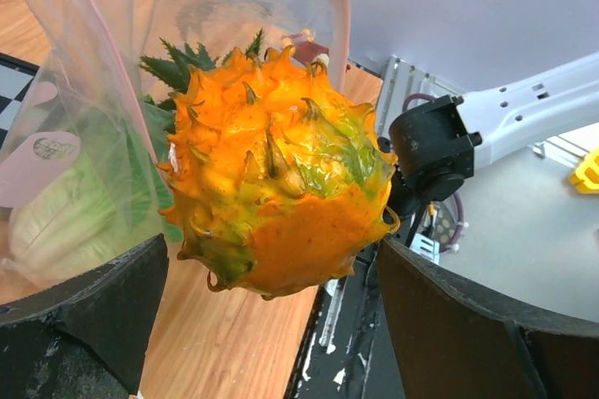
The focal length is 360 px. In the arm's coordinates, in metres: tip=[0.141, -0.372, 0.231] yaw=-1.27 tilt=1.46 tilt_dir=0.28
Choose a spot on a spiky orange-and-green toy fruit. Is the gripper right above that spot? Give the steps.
Spiky orange-and-green toy fruit: pixel (279, 174)
Spot straight below the gripper: (272, 244)
Error right in the image: about -0.009 m
Error up in the image: about 0.001 m
Image right, in the arm's axes = (cos(yaw), sin(yaw)) = (cos(-1.27), sin(-1.27)) = (0.296, -0.955)
Image up, in the arm's axes = (-sin(yaw), cos(yaw)) = (0.955, 0.296)
Move = error right * image right + error up * image up = -0.009 * (0.296, -0.955) + 0.001 * (0.955, 0.296) = (-0.002, 0.009) m
Target = tip + move = (0.141, -0.372) + (-0.002, 0.009) = (0.139, -0.363) m
Distance to move = sqrt((-0.002)^2 + 0.009^2) = 0.009 m
Lined up (within 0.02 m)? 0.009 < 0.02, so yes
